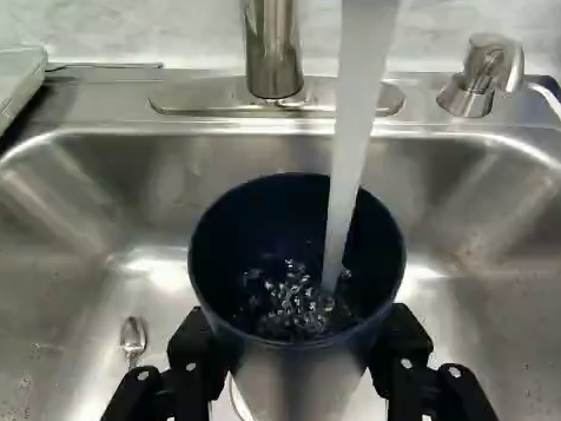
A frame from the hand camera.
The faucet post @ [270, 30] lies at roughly 22.8cm from the camera.
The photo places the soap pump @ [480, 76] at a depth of 25.4cm.
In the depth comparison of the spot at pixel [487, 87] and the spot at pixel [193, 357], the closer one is the spot at pixel [193, 357].
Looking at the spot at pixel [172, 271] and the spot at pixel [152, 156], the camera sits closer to the spot at pixel [152, 156].
